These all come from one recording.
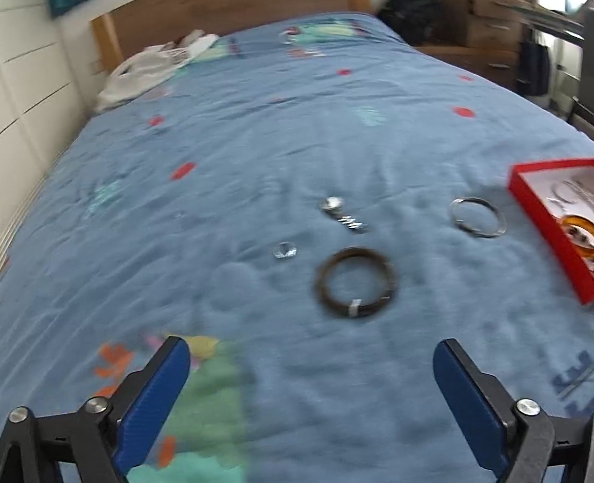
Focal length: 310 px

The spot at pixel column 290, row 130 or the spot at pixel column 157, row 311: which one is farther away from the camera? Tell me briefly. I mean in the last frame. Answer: The spot at pixel column 290, row 130 sits farther back.
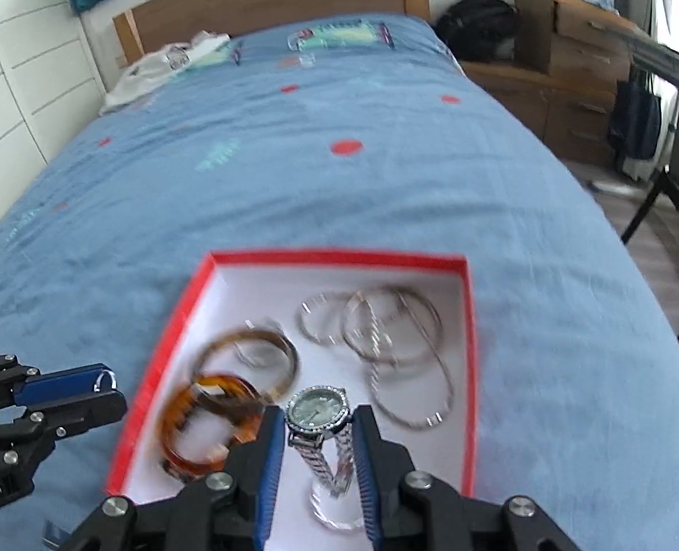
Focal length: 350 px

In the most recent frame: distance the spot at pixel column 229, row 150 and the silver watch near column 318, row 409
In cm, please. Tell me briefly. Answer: Approximately 49.0 centimetres.
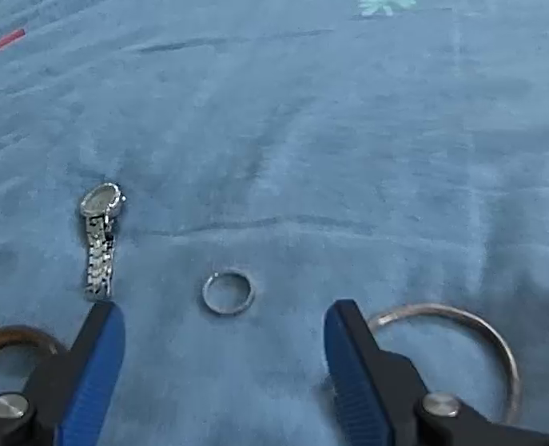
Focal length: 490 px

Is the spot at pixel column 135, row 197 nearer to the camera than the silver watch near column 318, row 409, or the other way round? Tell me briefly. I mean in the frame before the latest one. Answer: That's the silver watch near column 318, row 409.
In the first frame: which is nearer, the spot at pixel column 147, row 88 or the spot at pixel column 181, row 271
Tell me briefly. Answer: The spot at pixel column 181, row 271 is closest.
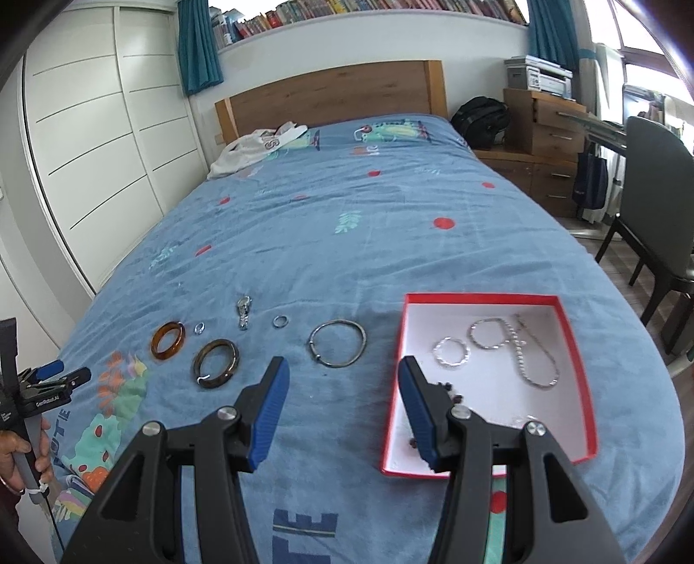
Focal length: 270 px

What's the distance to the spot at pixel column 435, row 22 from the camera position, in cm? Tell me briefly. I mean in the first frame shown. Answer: Looks like 133.6 centimetres.
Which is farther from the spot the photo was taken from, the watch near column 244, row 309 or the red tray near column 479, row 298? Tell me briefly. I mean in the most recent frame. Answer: It's the watch.
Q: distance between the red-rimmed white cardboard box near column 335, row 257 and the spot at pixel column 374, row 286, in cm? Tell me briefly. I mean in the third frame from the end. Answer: Approximately 3.8 centimetres.
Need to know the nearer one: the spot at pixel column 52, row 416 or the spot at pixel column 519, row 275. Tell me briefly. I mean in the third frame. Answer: Pretty sure it's the spot at pixel column 52, row 416.
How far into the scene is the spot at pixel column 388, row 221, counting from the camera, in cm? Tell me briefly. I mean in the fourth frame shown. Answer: Close to 53.3 centimetres.
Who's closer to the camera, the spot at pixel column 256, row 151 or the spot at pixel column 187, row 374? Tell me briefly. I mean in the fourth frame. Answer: The spot at pixel column 187, row 374 is the nearer one.
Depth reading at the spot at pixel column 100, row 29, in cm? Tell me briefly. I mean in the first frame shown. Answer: I'd say 118.4 centimetres.
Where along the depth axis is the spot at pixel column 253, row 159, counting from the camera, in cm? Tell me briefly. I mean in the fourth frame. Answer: I'd estimate 124.9 centimetres.
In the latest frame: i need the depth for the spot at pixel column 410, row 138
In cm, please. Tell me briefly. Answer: Close to 110.9 centimetres.
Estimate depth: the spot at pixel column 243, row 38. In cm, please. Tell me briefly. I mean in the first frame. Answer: 120.0 centimetres or so.
